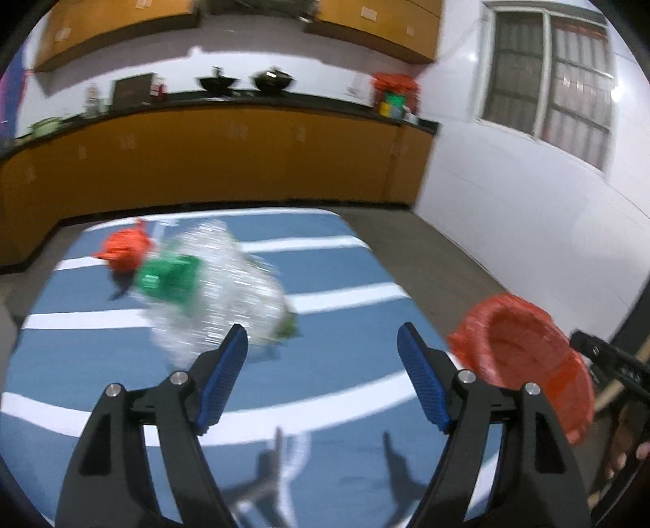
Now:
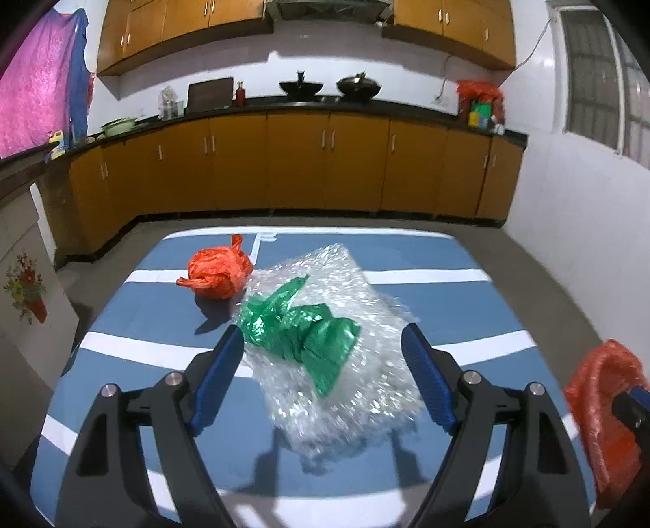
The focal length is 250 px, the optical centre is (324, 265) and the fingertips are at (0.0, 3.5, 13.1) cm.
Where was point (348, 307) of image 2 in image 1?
[214, 261]
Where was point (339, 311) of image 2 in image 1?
[206, 264]
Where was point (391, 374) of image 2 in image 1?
[242, 307]
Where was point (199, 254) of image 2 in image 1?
[110, 237]
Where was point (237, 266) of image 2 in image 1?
[138, 242]
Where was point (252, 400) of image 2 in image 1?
[149, 343]
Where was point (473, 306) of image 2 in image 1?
[340, 265]
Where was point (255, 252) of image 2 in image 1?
[158, 234]
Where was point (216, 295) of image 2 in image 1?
[123, 267]
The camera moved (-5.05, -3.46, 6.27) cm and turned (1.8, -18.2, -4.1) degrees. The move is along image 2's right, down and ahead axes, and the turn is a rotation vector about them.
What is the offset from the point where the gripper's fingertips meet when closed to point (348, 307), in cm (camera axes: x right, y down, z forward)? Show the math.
Match in image 1: (214, 261)
Lens distortion: too large to triangulate
Estimated depth: about 19.5 cm
Right of the camera = (x - centre x) * depth / focal length = (348 - 324) * 19.5 / 250 = 1.9 cm
Down from the camera = (y - centre y) * depth / focal length = (307 - 265) * 19.5 / 250 = 3.3 cm
Offset = (right, down, depth) - fingertips = (1.9, 3.3, 19.5) - (0.0, 3.5, 13.1) = (1.9, -0.2, 6.4) cm
Between the fingers? no
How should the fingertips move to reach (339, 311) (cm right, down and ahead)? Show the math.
Match in image 1: (206, 264)
Lens distortion: too large to triangulate
Estimated depth: about 18.9 cm
Right of the camera = (x - centre x) * depth / focal length = (339 - 324) * 18.9 / 250 = 1.1 cm
Down from the camera = (y - centre y) * depth / focal length = (311 - 265) * 18.9 / 250 = 3.5 cm
Offset = (right, down, depth) - fingertips = (1.1, 3.5, 18.9) - (0.0, 3.5, 13.1) = (1.1, 0.0, 5.8) cm
Between the fingers? no
